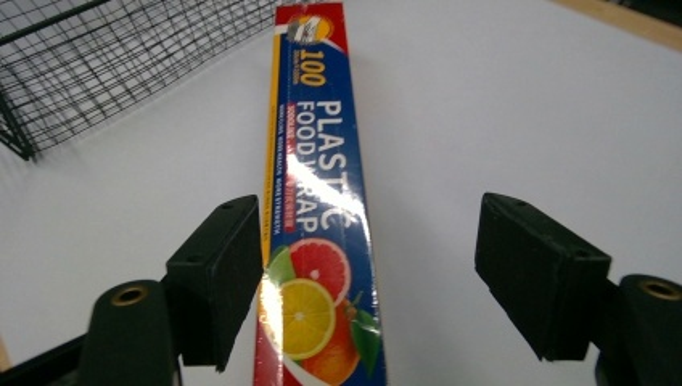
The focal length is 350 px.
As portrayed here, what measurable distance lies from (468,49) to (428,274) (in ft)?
0.714

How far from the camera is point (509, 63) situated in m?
0.303

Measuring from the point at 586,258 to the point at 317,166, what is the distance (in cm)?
13.2

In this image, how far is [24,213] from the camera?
0.778 ft

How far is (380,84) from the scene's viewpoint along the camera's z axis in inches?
11.55

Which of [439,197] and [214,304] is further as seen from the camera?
[439,197]

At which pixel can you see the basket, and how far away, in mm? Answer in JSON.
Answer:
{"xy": [121, 57], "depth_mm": 323}

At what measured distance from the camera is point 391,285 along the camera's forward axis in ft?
0.672

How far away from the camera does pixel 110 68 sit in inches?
12.39

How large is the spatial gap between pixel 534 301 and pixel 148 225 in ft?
0.748

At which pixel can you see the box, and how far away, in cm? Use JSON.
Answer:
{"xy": [317, 161], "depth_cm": 18.3}

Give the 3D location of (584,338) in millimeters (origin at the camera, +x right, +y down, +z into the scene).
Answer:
(49, 29, 70)

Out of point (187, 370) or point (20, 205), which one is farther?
point (20, 205)

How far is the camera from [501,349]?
185 millimetres

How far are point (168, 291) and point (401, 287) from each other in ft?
0.515

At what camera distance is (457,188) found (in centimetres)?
23.8

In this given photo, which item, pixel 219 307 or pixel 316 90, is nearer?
pixel 219 307

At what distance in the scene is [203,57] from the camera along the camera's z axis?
1.046ft

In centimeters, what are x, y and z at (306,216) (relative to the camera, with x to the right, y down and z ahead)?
(-1.6, 1.1, 16.6)
